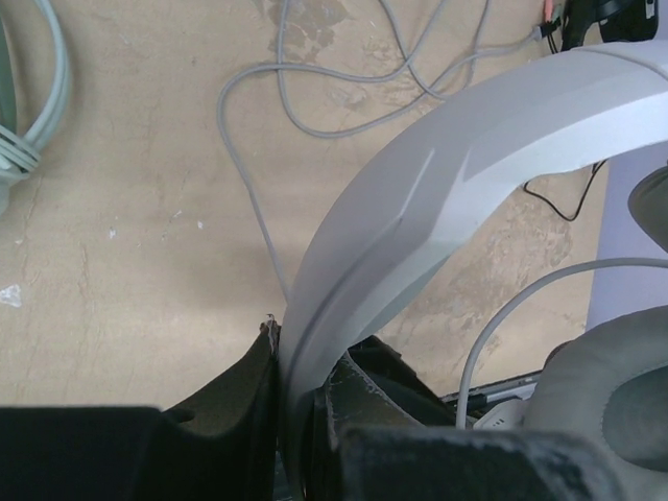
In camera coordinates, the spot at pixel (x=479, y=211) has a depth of 80 mm.
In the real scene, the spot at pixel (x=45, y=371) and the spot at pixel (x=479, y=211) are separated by 391 mm, point to point.
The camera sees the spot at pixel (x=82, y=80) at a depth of 335 mm.
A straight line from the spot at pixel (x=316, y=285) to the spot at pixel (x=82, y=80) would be 330 mm long.
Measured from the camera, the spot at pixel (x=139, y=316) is 384 mm away.
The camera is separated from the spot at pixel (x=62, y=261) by 348 mm.
